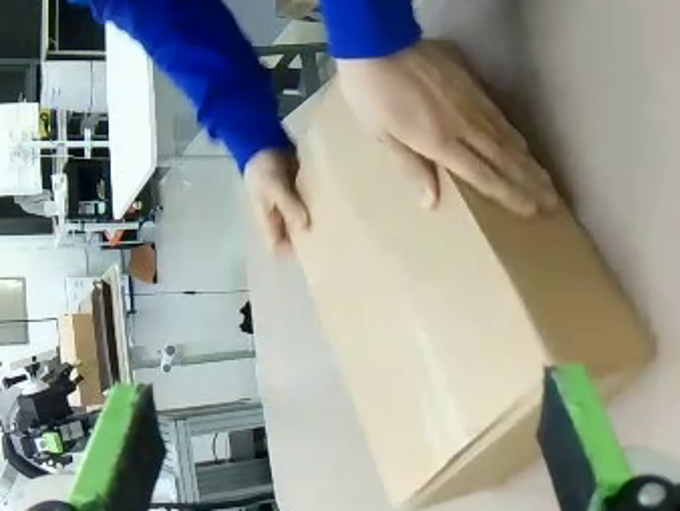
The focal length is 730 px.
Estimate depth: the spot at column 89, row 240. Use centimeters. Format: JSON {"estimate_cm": 505.2}
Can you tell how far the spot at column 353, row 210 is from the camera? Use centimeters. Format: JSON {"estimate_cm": 64.6}
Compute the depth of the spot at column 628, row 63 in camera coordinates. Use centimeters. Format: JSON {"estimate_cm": 48.6}
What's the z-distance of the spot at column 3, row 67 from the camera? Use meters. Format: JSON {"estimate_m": 4.873}
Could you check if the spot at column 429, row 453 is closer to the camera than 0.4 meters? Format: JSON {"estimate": false}
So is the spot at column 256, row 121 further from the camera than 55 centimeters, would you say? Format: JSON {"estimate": true}
